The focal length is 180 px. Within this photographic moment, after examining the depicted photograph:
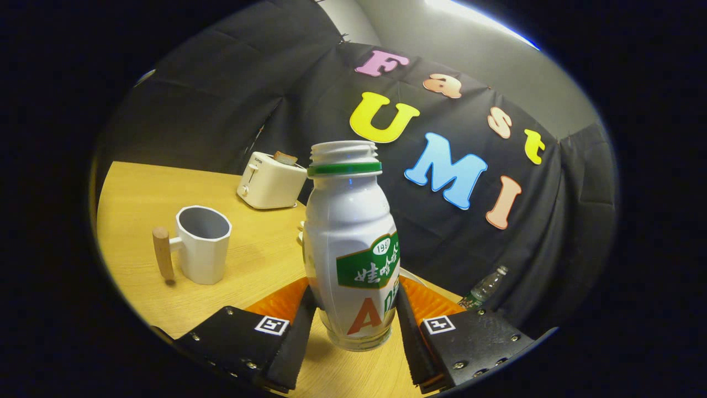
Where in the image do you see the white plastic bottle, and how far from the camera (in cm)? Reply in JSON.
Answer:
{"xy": [350, 242], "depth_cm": 8.1}

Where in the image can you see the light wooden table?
(138, 193)

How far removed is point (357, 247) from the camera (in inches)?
3.20

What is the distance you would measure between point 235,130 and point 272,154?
327 mm

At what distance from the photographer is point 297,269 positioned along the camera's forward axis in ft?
1.21

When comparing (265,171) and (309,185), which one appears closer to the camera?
(265,171)

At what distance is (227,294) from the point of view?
0.636 feet

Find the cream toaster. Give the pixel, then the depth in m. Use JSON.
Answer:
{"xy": [270, 182], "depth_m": 0.533}

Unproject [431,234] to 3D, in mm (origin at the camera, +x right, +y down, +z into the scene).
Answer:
(338, 148, 779)

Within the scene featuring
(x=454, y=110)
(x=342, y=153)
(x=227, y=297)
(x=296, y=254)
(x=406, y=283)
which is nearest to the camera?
(x=342, y=153)

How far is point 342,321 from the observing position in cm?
9.3

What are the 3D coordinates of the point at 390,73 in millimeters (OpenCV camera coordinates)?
(206, -978, 843)

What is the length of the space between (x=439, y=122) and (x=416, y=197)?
475 millimetres

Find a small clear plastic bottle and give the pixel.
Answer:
(485, 288)

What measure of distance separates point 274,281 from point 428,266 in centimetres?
72.0

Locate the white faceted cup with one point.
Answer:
(202, 244)

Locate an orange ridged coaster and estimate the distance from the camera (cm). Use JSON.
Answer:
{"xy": [282, 303], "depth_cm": 8.9}

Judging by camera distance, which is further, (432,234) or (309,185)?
(309,185)

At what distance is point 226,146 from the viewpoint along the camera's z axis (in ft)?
2.78

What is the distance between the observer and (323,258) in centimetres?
8.3

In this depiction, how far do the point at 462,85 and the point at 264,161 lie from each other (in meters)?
1.21

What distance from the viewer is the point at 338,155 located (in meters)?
0.08

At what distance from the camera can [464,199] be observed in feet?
2.44
